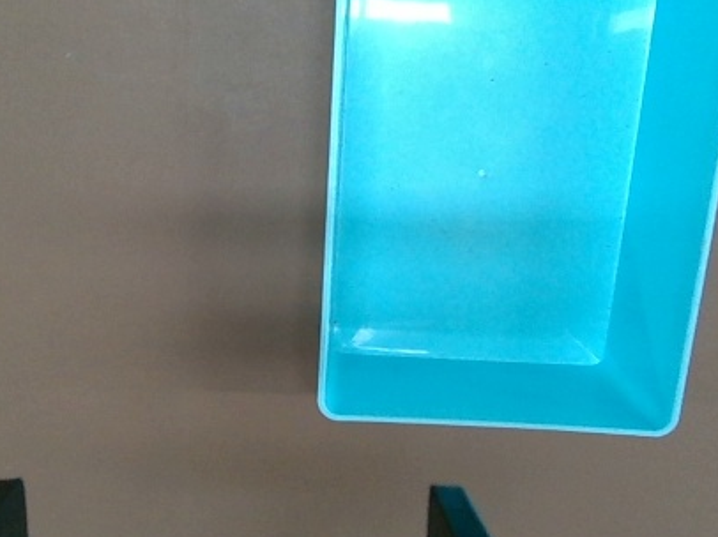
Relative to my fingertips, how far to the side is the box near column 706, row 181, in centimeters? The TCP must translate sideways to align with the box near column 706, row 181, by 28.1 centimeters right.
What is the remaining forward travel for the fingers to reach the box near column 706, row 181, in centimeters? Projected onto the approach axis, the distance from the fingertips to the box near column 706, row 181 comes to 26.9 centimeters.
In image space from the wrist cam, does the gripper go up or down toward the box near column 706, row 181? For pointing at the box near column 706, row 181, the required shift in the wrist image is up.
